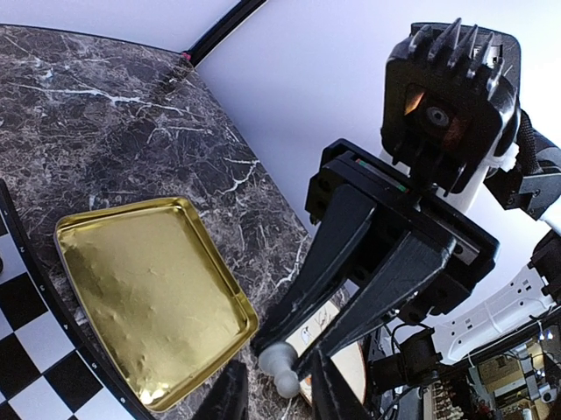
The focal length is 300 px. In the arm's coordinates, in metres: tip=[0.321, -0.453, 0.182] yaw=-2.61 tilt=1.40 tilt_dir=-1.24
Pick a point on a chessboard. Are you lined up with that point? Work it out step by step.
Chessboard: pixel (55, 378)
Spot straight below the gripper: (113, 404)
Offset right in the picture: about -0.045 m
Offset up in the picture: about 0.001 m
Picture right, in the arm's axes = (cos(yaw), sin(yaw)) = (cos(-2.61), sin(-2.61)) = (-0.862, -0.507)
Picture up, in the arm's axes = (-sin(yaw), cos(yaw)) = (0.507, -0.862)
Move = offset right * picture right + offset up * picture up = -0.045 * (-0.862, -0.507) + 0.001 * (0.507, -0.862) = (0.039, 0.022) m
Goal = tip + move = (0.321, -0.453) + (0.039, 0.022) = (0.360, -0.431) m
Length of the move = sqrt(0.039^2 + 0.022^2) = 0.045 m
Lined up (within 0.02 m)? 0.045 >= 0.02, so no
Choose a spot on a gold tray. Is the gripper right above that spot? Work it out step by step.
Gold tray: pixel (170, 314)
Spot straight below the gripper: (113, 404)
Offset right in the picture: about 0.035 m
Offset up in the picture: about 0.101 m
Picture right, in the arm's axes = (cos(yaw), sin(yaw)) = (cos(-2.61), sin(-2.61)) = (-0.862, -0.507)
Picture up, in the arm's axes = (-sin(yaw), cos(yaw)) = (0.507, -0.862)
Move = offset right * picture right + offset up * picture up = 0.035 * (-0.862, -0.507) + 0.101 * (0.507, -0.862) = (0.021, -0.105) m
Goal = tip + move = (0.321, -0.453) + (0.021, -0.105) = (0.342, -0.558) m
Length of the move = sqrt(0.021^2 + (-0.105)^2) = 0.107 m
Lined up (within 0.02 m)? 0.107 >= 0.02, so no
